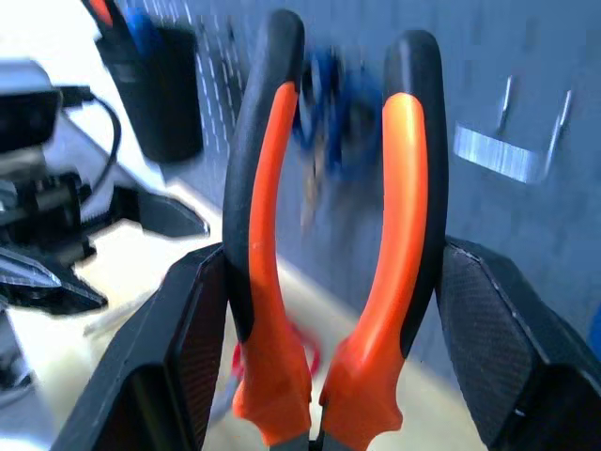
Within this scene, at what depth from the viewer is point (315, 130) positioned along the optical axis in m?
0.27

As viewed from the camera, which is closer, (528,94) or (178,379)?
(178,379)

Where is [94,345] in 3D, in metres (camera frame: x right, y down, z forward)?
(-0.223, 0.140, 0.411)

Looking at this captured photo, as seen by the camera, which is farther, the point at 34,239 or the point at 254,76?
the point at 34,239

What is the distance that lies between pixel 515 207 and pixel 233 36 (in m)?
0.29

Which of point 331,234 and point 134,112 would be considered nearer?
point 134,112

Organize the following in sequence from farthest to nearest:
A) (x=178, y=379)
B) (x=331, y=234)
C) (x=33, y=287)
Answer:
(x=331, y=234) > (x=33, y=287) > (x=178, y=379)

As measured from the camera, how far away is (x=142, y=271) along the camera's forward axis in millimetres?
483

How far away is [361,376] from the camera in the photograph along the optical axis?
83 millimetres

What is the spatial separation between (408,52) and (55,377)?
1.499ft

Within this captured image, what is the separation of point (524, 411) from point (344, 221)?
30.7 centimetres

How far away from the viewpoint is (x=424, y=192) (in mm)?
85

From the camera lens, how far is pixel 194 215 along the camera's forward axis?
0.756 feet

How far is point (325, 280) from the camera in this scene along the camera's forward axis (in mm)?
429

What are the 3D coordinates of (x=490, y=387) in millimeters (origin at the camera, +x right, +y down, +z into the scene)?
(38, 32, 69)

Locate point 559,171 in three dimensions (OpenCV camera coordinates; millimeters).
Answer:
(148, -27, 201)

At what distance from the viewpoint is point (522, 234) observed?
23.7 centimetres

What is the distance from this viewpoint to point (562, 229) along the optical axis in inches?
8.52

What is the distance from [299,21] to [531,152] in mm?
174

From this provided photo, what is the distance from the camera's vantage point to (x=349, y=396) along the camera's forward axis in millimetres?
84

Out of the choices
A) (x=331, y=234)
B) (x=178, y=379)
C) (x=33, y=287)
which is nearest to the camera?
(x=178, y=379)

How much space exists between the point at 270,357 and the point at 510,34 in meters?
0.20

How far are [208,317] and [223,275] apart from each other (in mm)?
14
